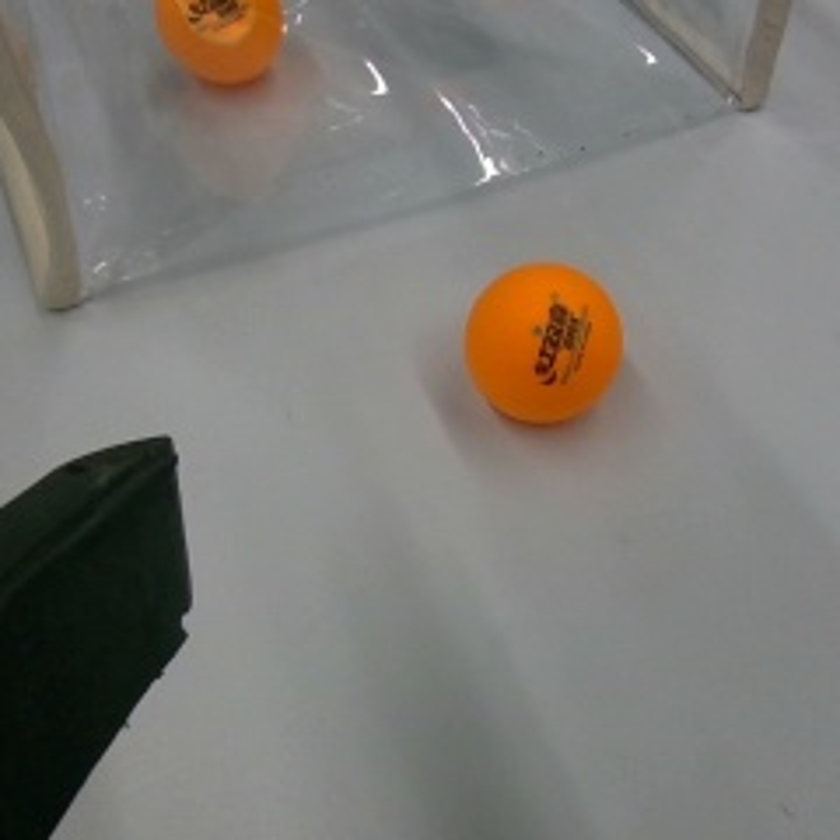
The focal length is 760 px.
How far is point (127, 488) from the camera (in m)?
0.073
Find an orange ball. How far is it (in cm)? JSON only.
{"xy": [544, 330], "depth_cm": 17.5}
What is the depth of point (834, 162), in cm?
26.4
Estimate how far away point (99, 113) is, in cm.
25.2
